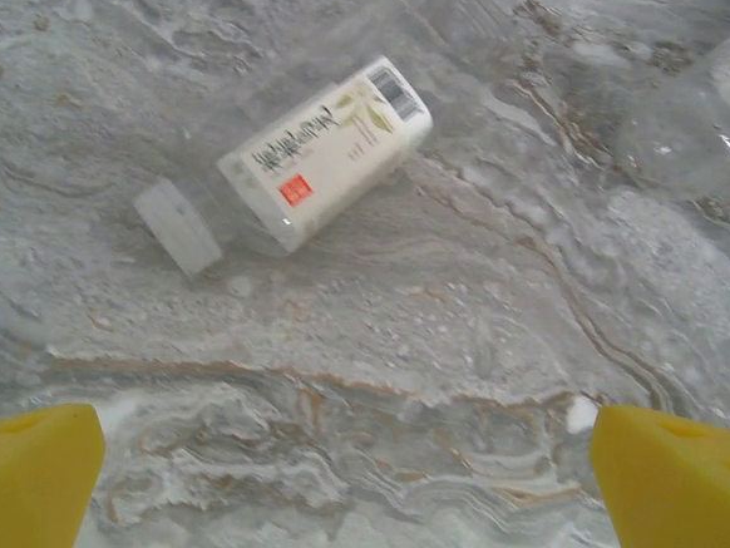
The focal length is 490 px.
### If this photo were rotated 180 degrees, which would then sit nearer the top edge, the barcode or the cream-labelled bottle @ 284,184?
the cream-labelled bottle

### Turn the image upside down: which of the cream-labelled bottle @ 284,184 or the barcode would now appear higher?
the cream-labelled bottle

